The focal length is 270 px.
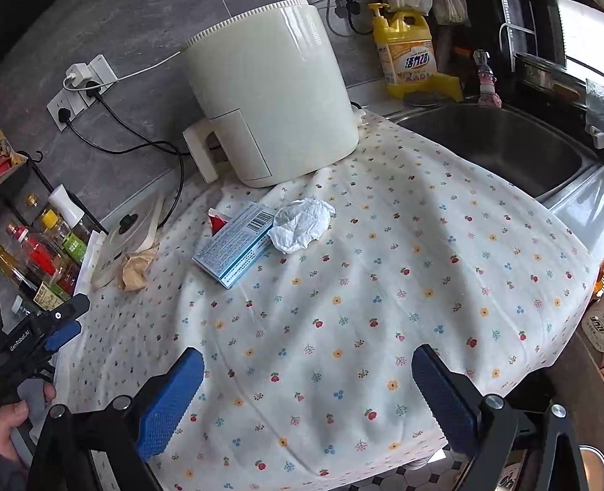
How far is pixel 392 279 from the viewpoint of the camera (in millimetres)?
219

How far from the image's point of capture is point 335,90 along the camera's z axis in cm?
31.5

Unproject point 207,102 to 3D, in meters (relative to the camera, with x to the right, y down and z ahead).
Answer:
(-0.126, -0.195, 0.304)

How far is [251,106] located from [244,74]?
45mm

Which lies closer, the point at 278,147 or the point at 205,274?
the point at 205,274

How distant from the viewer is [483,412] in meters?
0.055

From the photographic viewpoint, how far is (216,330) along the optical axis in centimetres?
24.5

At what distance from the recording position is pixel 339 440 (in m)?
0.141

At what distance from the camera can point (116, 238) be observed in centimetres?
45.7

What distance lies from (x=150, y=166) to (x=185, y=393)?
1.894ft

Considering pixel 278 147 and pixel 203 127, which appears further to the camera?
pixel 203 127

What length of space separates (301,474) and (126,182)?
0.642 metres

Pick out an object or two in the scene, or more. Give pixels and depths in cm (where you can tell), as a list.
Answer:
- sink (500, 149): 44.9 cm
- tissue (302, 224): 27.2 cm
- red scrap (217, 222): 34.3 cm
- brown bag (136, 267): 32.6 cm
- bin (595, 478)
- carton (238, 244): 28.8 cm

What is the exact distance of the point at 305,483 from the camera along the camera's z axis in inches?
5.28

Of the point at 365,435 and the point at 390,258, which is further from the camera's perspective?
the point at 390,258

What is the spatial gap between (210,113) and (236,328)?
0.278m

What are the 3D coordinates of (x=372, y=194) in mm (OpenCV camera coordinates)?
(85, -63, 309)

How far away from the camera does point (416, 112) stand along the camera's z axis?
45.8 centimetres
